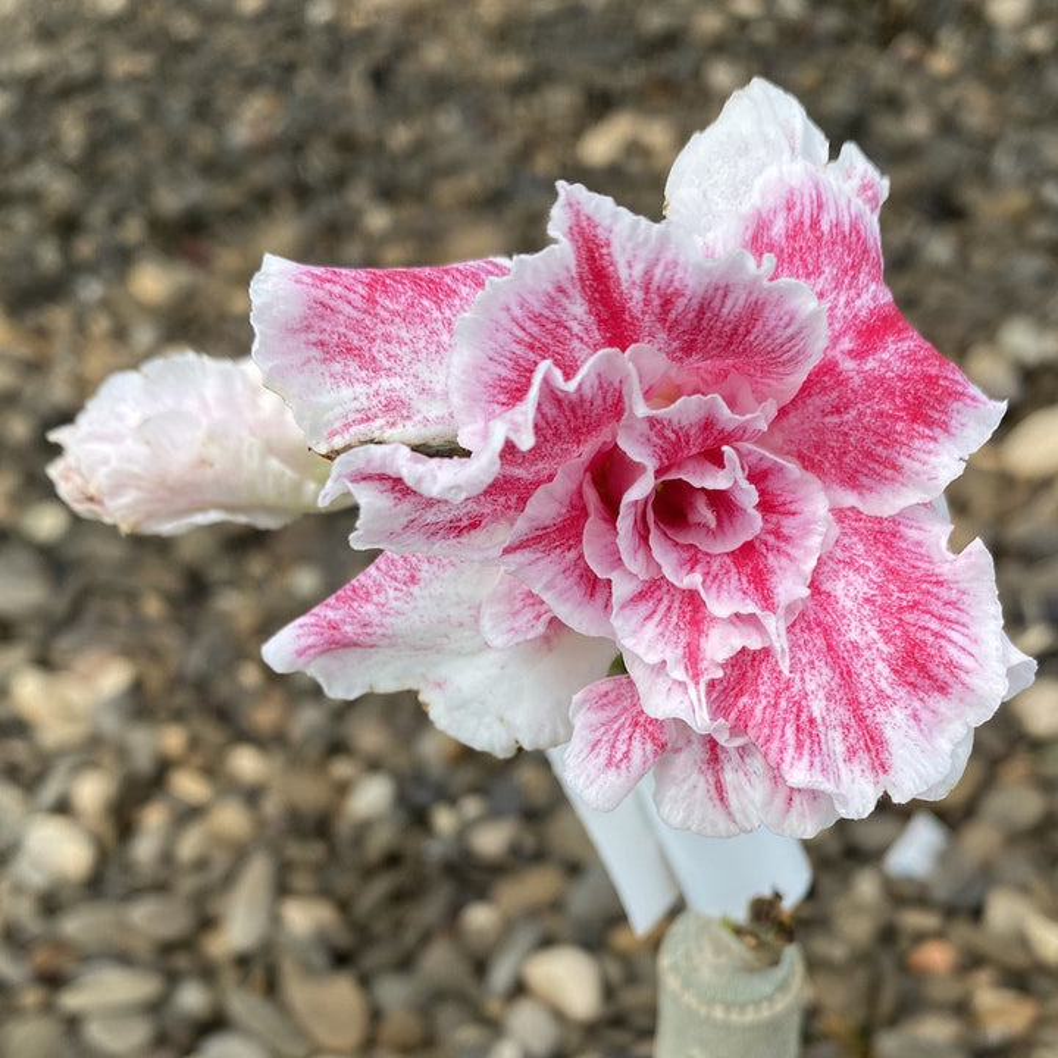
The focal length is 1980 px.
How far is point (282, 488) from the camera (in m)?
0.22
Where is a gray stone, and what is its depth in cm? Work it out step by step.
Position in the image: (110, 989)
Edges: (56, 998), (165, 982)
Size in pixels = √((165 - 56)² + (998 - 982)²) = 110 px
Physical size ≈ 2.4 cm
Depth = focal length · physical size / size in pixels = 1980 · 2.4 / 110 = 43.2 cm
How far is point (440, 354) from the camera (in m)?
0.18
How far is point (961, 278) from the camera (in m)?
0.56
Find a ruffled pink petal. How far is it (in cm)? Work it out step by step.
Position in the image: (634, 312)
Edges: (460, 321), (822, 315)
Size in pixels = √((822 - 460)² + (321 - 315)²) = 362 px
Physical size ≈ 3.1 cm
Depth = focal length · physical size / size in pixels = 1980 · 3.1 / 362 = 17.0 cm
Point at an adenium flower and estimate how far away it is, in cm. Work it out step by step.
Position in the image: (656, 492)
Edges: (266, 265), (1008, 691)
Size in pixels = √((1008 - 266)² + (691 - 265)²) = 856 px
Physical size ≈ 7.7 cm
Depth = focal length · physical size / size in pixels = 1980 · 7.7 / 856 = 17.8 cm
